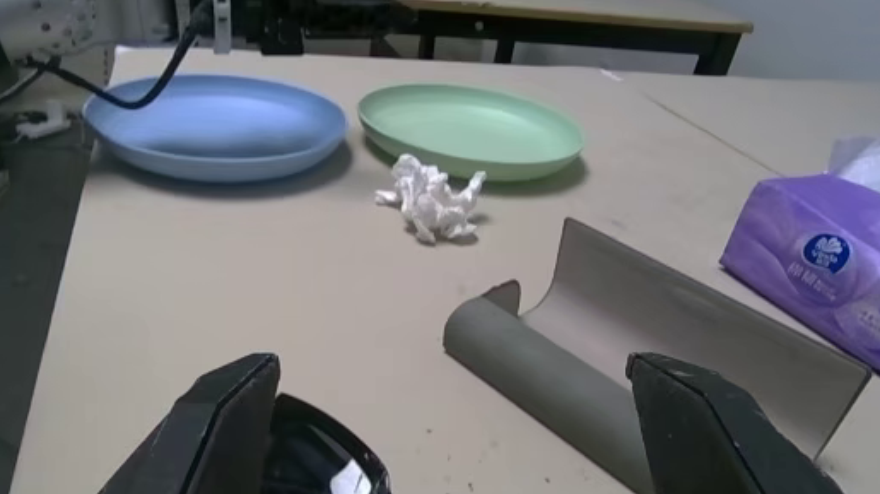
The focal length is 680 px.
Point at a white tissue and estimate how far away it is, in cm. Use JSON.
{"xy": [436, 211], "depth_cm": 41.7}
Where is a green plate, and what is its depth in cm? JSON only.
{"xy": [467, 132], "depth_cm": 57.0}
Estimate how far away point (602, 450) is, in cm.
26.8
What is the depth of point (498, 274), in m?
0.390
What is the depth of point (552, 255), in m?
0.420
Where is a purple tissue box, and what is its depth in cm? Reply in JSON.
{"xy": [839, 253], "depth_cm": 35.8}
